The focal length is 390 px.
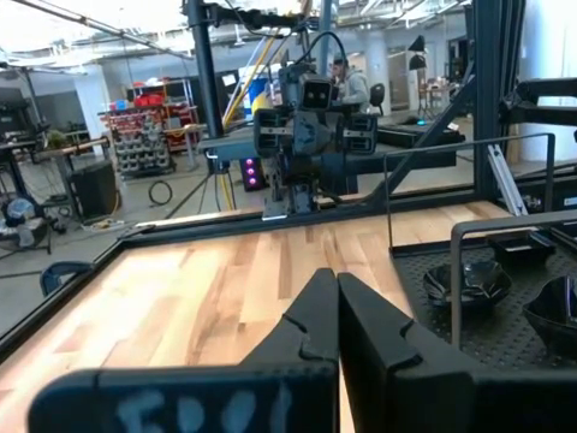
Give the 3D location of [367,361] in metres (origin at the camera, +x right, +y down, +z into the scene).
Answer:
(0.015, 0.028, 0.074)

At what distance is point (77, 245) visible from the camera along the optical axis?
3.358 metres

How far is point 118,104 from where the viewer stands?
447.1 cm

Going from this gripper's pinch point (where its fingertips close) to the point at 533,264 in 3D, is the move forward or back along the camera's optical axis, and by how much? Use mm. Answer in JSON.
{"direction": "forward", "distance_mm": 425}

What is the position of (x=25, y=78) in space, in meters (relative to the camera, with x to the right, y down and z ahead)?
(-2.997, -1.571, 4.538)

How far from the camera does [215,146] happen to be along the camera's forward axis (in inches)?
46.90

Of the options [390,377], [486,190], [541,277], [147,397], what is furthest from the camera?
[486,190]

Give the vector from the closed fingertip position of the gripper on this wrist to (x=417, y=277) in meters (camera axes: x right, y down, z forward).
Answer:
(0.173, 0.068, 0.448)

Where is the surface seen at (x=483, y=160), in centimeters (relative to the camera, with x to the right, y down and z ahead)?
(38.0, -10.9, 74.0)

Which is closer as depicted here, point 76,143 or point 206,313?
point 206,313

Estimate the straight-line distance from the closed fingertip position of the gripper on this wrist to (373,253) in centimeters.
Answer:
54.7

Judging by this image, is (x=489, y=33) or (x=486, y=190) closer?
(x=489, y=33)

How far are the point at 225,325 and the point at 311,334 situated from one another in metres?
0.481

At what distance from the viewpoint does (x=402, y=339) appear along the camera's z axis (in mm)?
67

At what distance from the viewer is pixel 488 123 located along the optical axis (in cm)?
72.6

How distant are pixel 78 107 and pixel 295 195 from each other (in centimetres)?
463.4

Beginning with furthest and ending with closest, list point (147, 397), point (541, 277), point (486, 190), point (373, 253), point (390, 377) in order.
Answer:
point (486, 190) → point (373, 253) → point (541, 277) → point (390, 377) → point (147, 397)

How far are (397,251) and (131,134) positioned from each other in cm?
449.2

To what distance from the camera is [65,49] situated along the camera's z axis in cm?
447.5

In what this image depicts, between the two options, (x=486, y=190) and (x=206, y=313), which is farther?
(x=486, y=190)

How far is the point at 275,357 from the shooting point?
61 mm

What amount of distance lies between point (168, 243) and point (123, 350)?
333mm

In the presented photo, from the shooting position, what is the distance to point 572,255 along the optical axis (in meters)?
0.533

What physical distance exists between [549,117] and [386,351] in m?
0.892

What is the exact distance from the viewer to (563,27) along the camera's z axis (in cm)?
319.7

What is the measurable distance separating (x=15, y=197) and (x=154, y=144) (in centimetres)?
147.6

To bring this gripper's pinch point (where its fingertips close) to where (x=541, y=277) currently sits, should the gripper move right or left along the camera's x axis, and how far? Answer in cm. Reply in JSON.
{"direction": "right", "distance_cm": 32.3}
